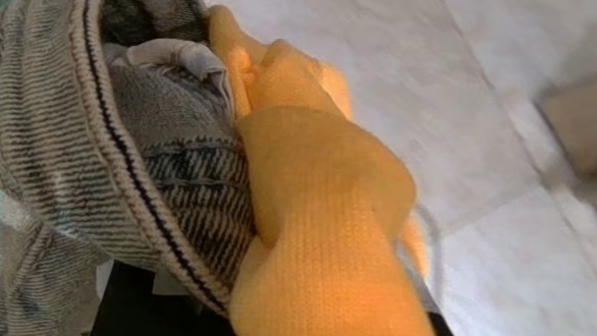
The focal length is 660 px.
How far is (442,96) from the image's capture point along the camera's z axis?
2.815 feet

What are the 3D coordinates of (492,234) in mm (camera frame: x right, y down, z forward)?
(228, 78, 853)

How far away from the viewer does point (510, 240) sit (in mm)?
859

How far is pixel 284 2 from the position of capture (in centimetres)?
82.0

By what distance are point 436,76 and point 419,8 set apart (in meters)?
0.091

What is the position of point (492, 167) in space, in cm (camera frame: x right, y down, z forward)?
(23.3, -0.3, 86.3)

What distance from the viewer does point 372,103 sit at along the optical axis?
835 millimetres

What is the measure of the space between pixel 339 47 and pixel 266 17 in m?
0.099

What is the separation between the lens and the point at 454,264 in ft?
2.750

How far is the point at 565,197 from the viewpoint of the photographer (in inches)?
34.71

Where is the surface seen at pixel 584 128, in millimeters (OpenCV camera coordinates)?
(327, -48, 830)

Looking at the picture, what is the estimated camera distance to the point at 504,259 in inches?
33.63

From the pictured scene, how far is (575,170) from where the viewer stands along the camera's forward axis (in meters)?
0.886

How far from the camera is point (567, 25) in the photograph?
35.90 inches
